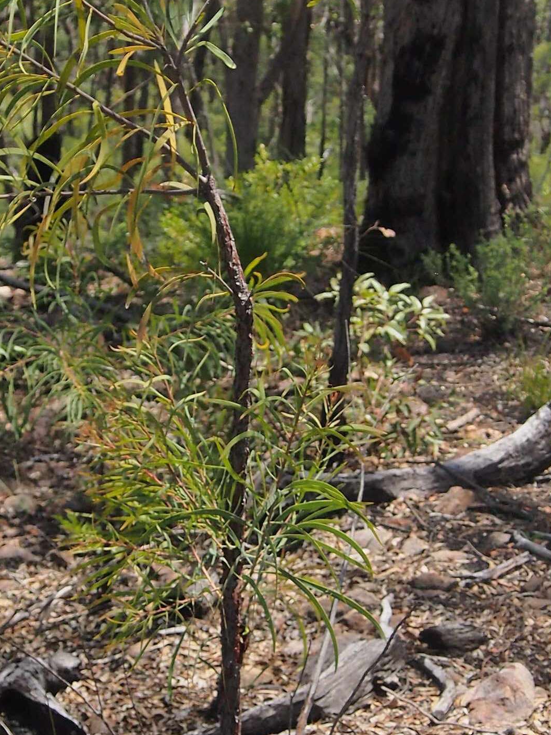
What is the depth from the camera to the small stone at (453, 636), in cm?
379.5
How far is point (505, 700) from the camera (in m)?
3.47
